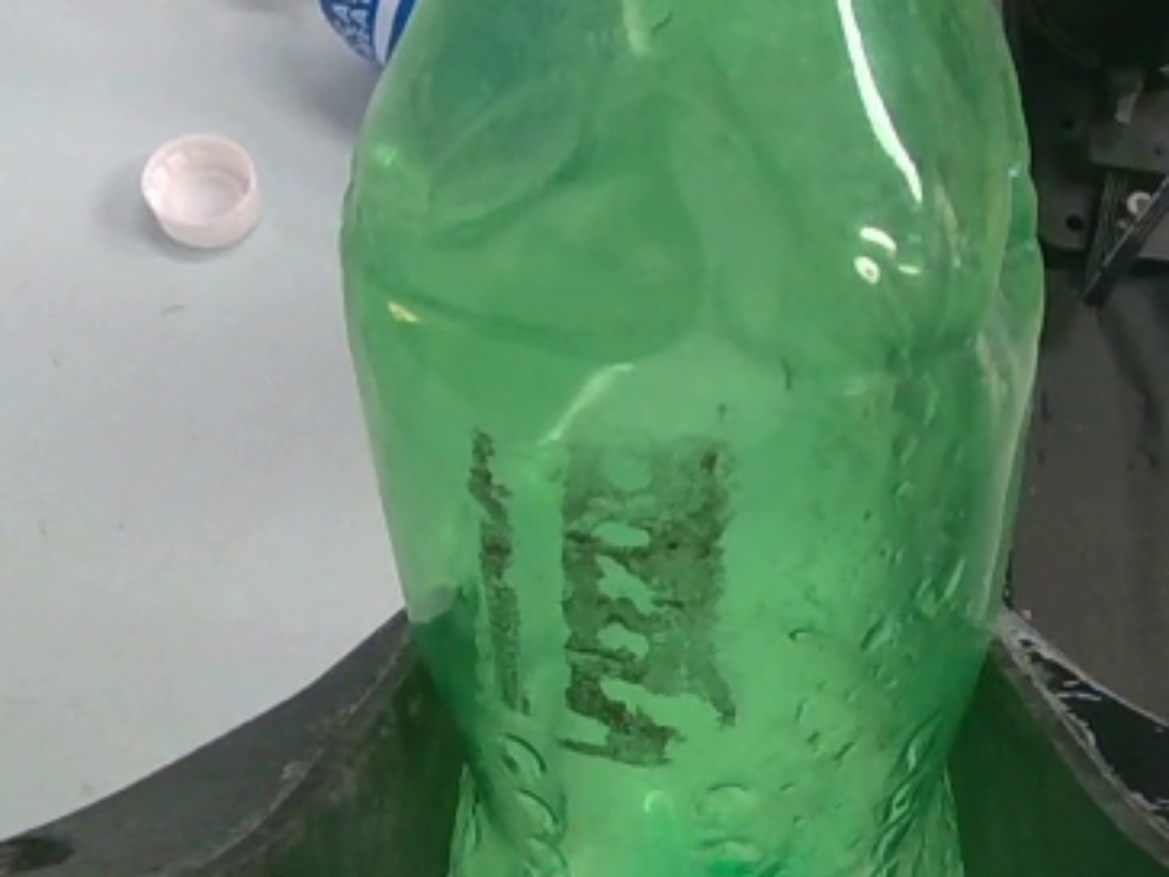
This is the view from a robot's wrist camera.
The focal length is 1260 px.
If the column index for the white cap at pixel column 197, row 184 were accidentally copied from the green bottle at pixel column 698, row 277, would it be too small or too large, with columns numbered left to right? Too large.
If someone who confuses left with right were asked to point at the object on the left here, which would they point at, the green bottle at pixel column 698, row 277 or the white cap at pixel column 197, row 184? The green bottle.
